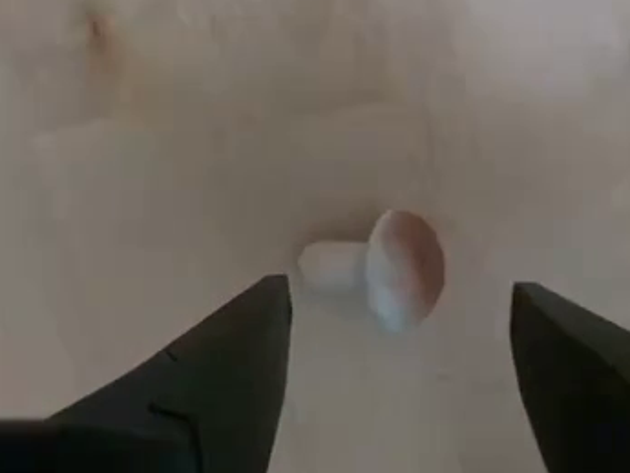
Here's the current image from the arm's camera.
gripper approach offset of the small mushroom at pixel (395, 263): 2 cm.
